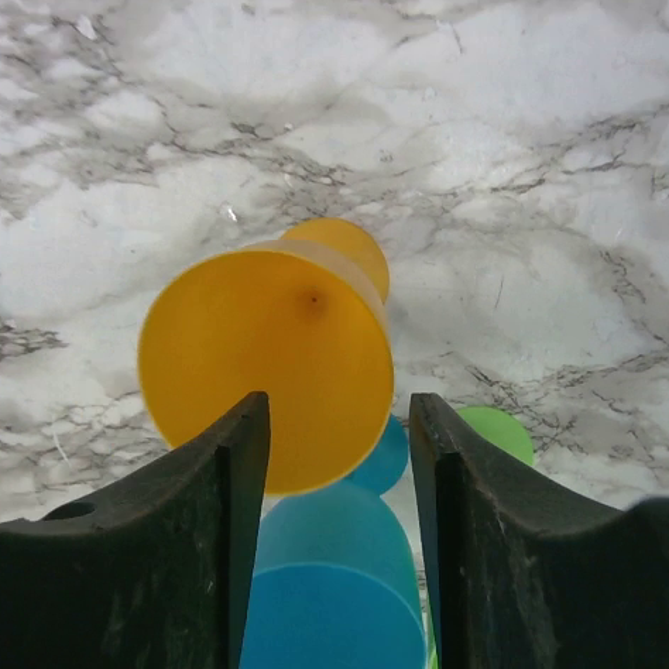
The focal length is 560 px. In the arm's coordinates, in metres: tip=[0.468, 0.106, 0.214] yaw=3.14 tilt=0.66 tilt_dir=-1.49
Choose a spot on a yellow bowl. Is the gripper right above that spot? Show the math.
Yellow bowl: pixel (321, 309)
Going straight down, the gripper lands at: (368, 292)
Gap right in the image ≈ -0.021 m
Gap up in the image ≈ 0.001 m
Image right, in the arm's axes = (cos(yaw), sin(yaw)) = (cos(3.14), sin(3.14)) = (-1.000, 0.002)
Image up, in the arm's axes = (-sin(yaw), cos(yaw)) = (-0.002, -1.000)
Move = gap right · image right + gap up · image up = -0.021 · (-1.000, 0.002) + 0.001 · (-0.002, -1.000) = (0.021, -0.001) m
Target = tip + move = (0.468, 0.106) + (0.021, -0.001) = (0.489, 0.105) m
Distance to move = √(0.021² + (-0.001)²) = 0.021 m
Lined up (within 0.02 m)? 0.021 ≥ 0.02, so no
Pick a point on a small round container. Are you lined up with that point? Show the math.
Small round container: pixel (332, 594)
Going straight down, the gripper lands at: (368, 292)
Gap right in the image ≈ -0.007 m
Gap up in the image ≈ -0.084 m
Image right, in the arm's axes = (cos(yaw), sin(yaw)) = (cos(3.14), sin(3.14)) = (-1.000, 0.002)
Image up, in the arm's axes = (-sin(yaw), cos(yaw)) = (-0.002, -1.000)
Move = gap right · image right + gap up · image up = -0.007 · (-1.000, 0.002) + (-0.084) · (-0.002, -1.000) = (0.007, 0.084) m
Target = tip + move = (0.468, 0.106) + (0.007, 0.084) = (0.475, 0.190) m
Distance to move = √(0.007² + 0.084²) = 0.084 m
Lined up (within 0.02 m)? 0.084 ≥ 0.02, so no
